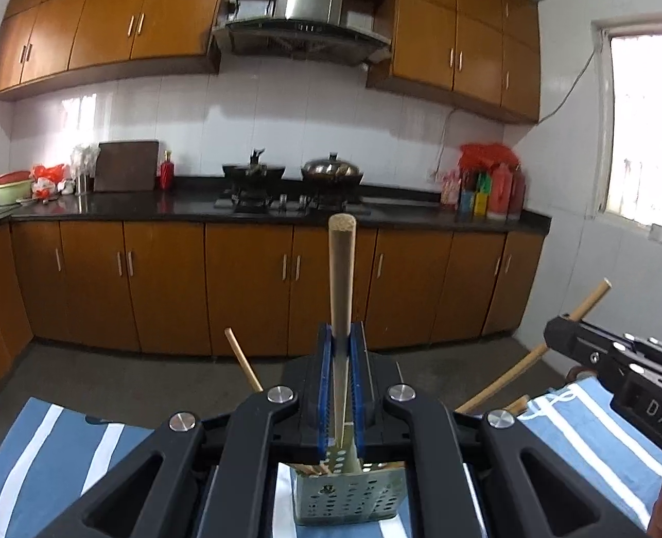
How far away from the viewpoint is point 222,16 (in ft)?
3.87

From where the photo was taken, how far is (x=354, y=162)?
1.84m

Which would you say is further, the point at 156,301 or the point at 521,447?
the point at 156,301

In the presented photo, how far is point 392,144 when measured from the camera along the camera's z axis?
6.047 feet

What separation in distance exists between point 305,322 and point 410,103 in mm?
1469

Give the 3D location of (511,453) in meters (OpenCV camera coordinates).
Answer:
(0.039, 0.041, 0.052)

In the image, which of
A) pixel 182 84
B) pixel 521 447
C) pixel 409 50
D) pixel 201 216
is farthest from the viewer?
pixel 182 84

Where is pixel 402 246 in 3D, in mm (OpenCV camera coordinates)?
(333, -105, 1460)

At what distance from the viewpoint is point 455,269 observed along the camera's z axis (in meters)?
1.58

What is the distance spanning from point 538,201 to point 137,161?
2476 mm

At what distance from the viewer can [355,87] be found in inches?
65.92

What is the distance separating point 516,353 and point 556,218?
0.90m

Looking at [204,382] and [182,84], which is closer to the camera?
[204,382]

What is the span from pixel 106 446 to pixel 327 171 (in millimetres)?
1390

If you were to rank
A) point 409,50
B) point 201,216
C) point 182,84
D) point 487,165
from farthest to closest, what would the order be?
point 487,165 > point 182,84 > point 409,50 > point 201,216

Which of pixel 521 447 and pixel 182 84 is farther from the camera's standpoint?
pixel 182 84

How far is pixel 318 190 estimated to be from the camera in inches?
60.86

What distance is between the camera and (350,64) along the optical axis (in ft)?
5.21

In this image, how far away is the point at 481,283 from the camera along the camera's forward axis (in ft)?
5.44

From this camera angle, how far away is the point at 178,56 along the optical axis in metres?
1.10

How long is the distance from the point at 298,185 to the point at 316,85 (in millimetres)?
622

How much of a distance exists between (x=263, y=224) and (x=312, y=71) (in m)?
1.02

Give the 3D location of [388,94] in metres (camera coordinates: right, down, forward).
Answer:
(0.354, -1.075, 1.728)
